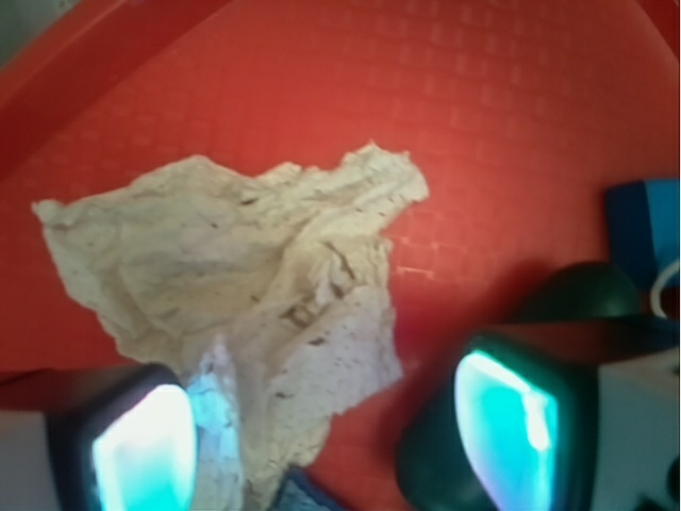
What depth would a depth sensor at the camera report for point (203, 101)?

I'd say 3.8in.

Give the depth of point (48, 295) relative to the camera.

The depth is 3.7in.

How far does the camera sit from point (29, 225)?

Depth: 3.7in.

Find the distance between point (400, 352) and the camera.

3.7in from the camera.

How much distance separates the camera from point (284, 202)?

Maybe 3.5in.

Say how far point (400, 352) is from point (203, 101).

I get 3.4in.

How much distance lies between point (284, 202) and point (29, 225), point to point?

Around 3.0in, point to point.

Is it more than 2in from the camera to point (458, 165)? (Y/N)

Y

